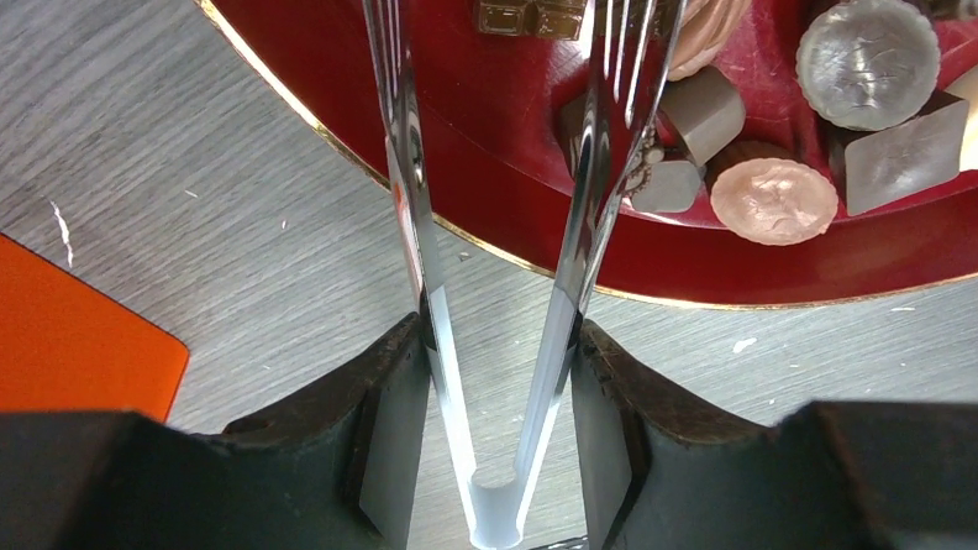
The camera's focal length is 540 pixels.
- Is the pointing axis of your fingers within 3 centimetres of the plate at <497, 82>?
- No.
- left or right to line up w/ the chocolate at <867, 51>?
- Right.
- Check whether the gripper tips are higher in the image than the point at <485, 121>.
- No.
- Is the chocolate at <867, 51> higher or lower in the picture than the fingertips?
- Higher.
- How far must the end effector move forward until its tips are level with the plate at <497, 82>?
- ~3.0 centimetres.
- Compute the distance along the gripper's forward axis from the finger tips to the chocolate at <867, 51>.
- ~2.0 centimetres.
